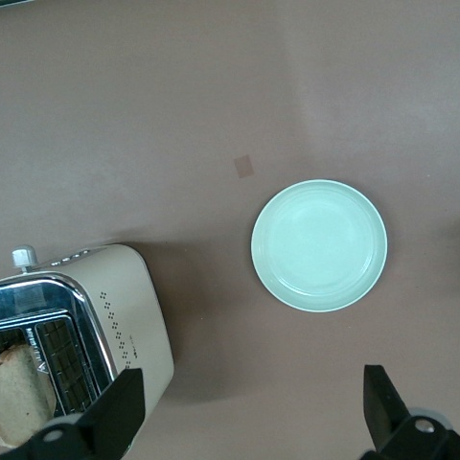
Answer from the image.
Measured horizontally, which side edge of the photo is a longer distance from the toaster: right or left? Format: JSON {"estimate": "right"}
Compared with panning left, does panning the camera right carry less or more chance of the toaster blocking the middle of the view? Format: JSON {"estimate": "less"}
